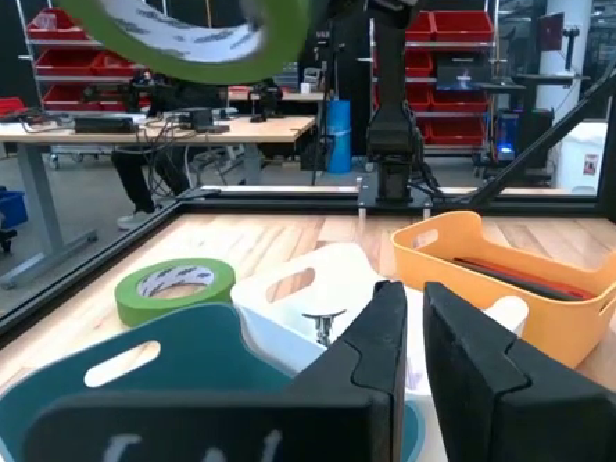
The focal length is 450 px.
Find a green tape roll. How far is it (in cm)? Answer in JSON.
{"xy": [222, 56], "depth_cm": 24.9}
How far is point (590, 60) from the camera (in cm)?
425.0
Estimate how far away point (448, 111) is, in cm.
401.1
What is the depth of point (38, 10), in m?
4.258
